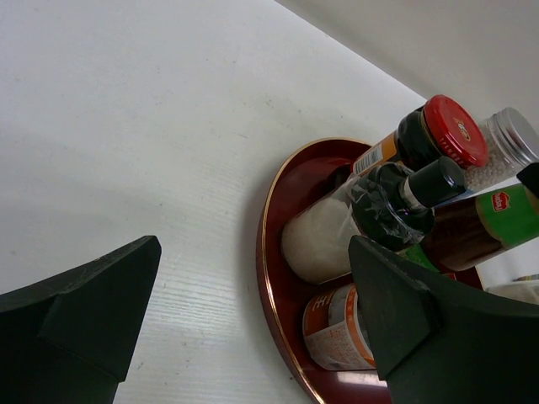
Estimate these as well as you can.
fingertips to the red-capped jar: 0.172 meters.
